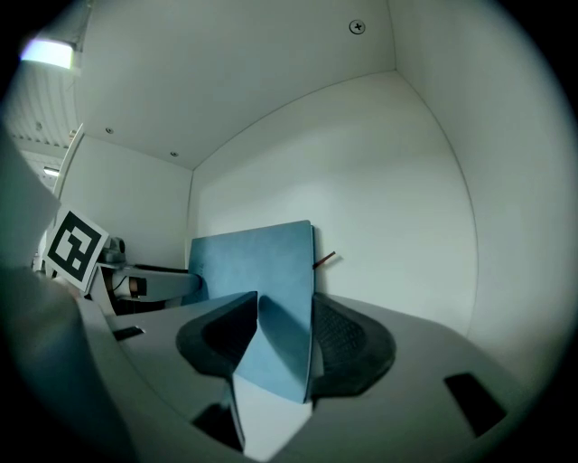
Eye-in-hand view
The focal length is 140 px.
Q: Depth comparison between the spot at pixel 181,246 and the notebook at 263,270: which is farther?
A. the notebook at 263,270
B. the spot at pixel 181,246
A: B
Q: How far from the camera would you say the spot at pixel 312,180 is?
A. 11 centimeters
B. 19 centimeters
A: A
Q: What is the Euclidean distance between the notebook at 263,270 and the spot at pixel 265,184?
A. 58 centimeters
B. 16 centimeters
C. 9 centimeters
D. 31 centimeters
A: C
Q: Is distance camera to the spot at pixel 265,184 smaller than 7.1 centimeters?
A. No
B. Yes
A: A
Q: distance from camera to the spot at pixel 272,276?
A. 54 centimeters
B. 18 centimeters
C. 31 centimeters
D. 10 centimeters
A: D
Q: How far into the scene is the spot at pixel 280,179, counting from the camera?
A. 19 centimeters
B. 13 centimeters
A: B
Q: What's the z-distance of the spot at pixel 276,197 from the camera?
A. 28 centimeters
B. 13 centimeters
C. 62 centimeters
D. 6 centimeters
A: B
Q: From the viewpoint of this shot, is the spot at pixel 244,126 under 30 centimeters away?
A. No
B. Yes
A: B
